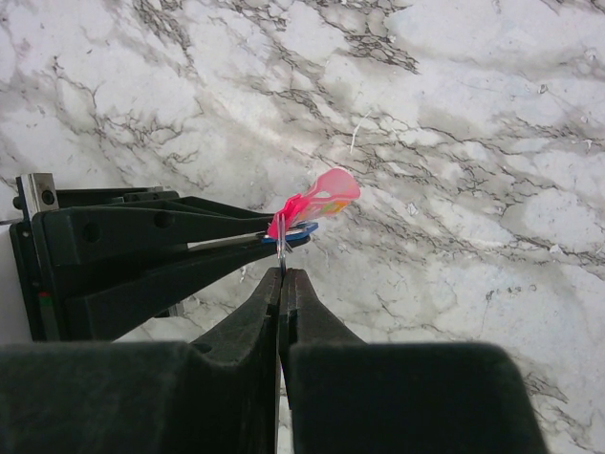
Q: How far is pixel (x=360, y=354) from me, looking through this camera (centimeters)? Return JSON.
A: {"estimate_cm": 3.3}
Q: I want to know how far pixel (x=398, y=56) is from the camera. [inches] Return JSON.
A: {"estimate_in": 12.7}
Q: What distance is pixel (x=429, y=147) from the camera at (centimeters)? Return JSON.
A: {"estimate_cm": 32.1}
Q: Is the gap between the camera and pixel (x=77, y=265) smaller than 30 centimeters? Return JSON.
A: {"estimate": true}
